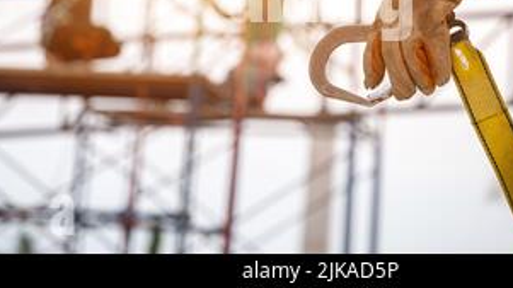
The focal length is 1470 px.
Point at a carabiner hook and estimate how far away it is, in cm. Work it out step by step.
Position in the image: (351, 40)
Opposite edges: (311, 75), (466, 29)
Size in the image = sqrt((466 - 311)^2 + (75 - 29)^2) = 162 px
Physical size ≈ 18.5 cm
Distance from the camera = focal length * physical size / size in the image = 1470 * 18.5 / 162 = 167.9 cm
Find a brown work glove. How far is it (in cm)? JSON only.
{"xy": [426, 12], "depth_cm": 166.7}
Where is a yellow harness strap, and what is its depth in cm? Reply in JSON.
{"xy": [500, 142], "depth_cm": 170.2}
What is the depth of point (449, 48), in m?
1.683
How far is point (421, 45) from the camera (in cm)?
167.5
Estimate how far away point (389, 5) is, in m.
1.677
